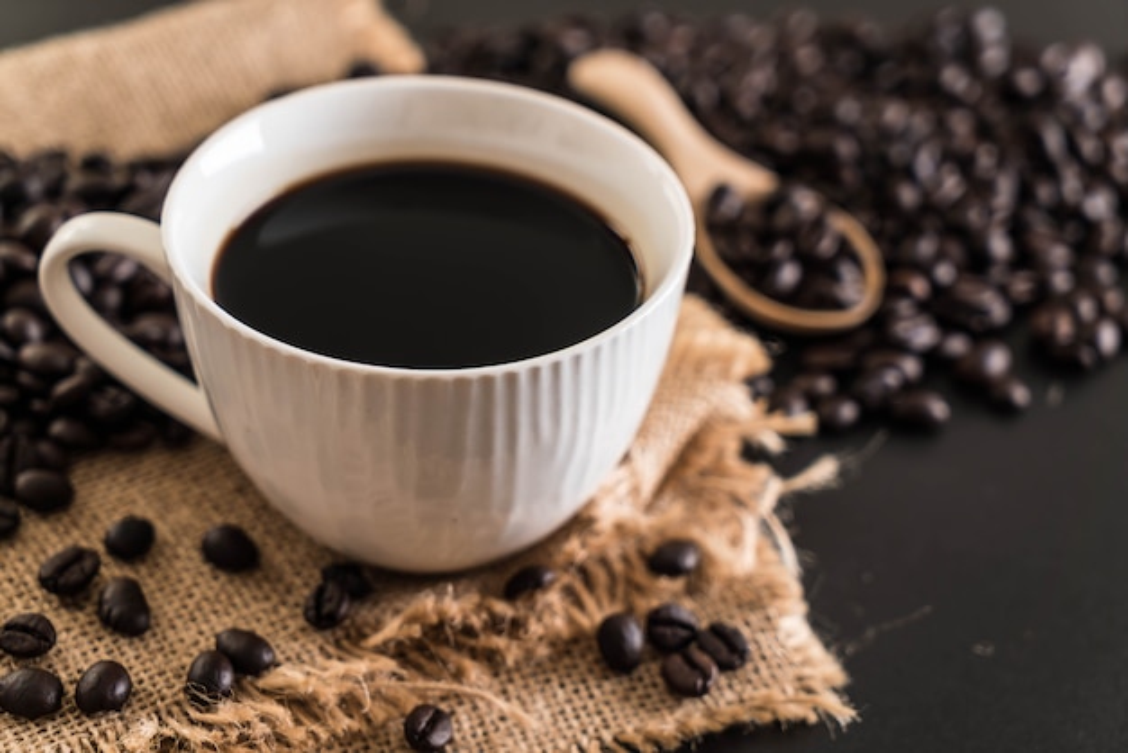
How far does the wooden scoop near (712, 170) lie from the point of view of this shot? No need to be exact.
486 mm.

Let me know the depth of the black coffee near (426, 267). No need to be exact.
366 mm.

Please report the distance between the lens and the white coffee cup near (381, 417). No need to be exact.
330 mm.

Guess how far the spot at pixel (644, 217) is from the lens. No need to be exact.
370 mm.

